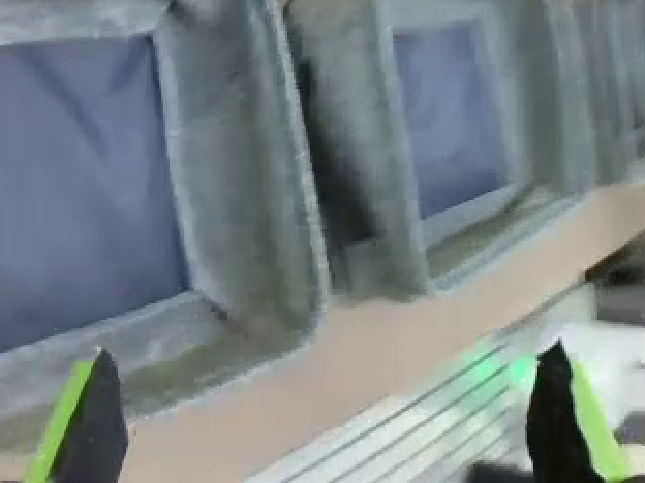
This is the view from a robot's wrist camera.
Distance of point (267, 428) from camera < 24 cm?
No.
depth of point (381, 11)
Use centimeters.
43.1
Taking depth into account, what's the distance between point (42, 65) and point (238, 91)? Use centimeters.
11.5
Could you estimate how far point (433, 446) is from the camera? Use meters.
0.860
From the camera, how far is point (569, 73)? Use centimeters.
65.1
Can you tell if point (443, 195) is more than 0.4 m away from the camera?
Yes.
